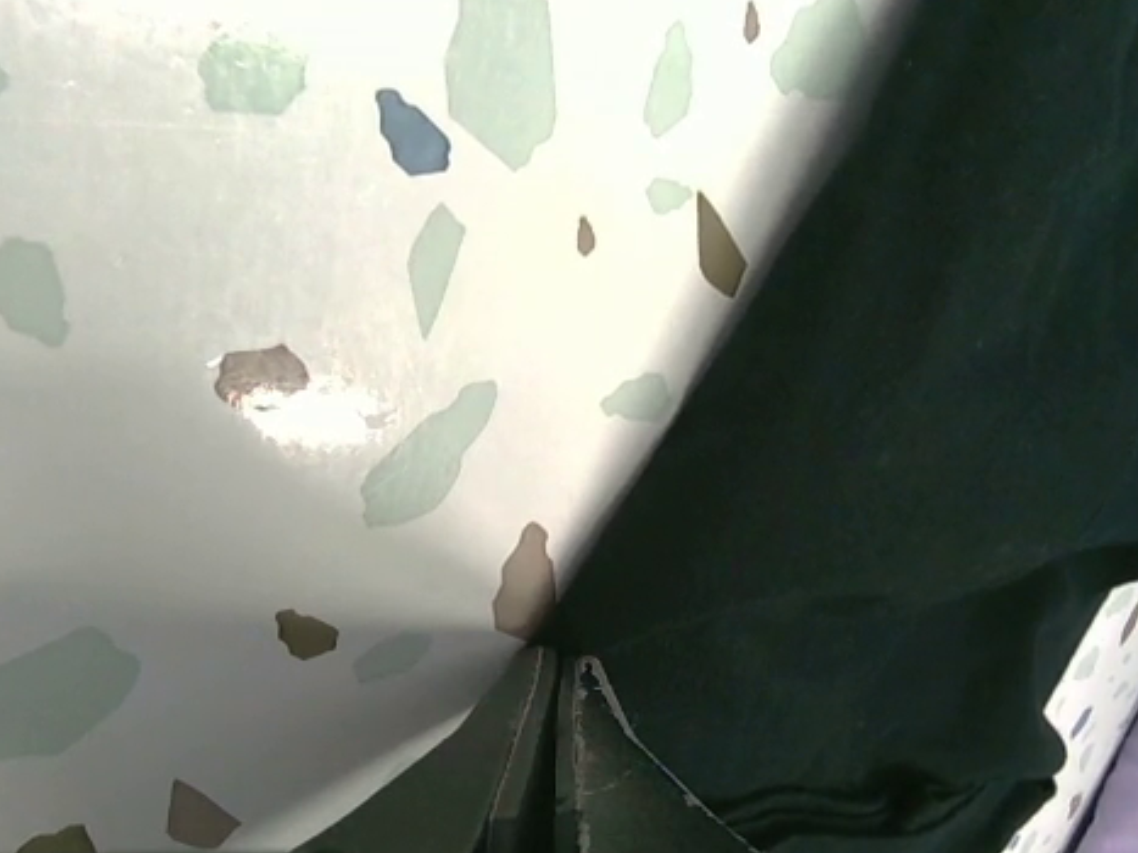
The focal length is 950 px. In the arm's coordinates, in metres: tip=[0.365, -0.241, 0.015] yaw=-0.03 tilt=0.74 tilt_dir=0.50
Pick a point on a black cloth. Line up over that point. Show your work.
Black cloth: pixel (1085, 218)
Where the gripper would land: (534, 650)
Offset right in the picture ~ 0.131 m
Offset up in the picture ~ 0.055 m
Picture right, in the arm's axes = (cos(yaw), sin(yaw)) = (cos(-0.03), sin(-0.03)) = (1.000, -0.030)
Picture up, in the arm's axes = (-sin(yaw), cos(yaw)) = (0.030, 1.000)
Move = offset right * picture right + offset up * picture up = 0.131 * (1.000, -0.030) + 0.055 * (0.030, 1.000) = (0.133, 0.051) m
Goal = tip + move = (0.365, -0.241) + (0.133, 0.051) = (0.498, -0.190) m
Distance to move = sqrt(0.133**2 + 0.051**2) = 0.142 m
Already lined up (within 0.02 m)? 0.142 >= 0.02, so no
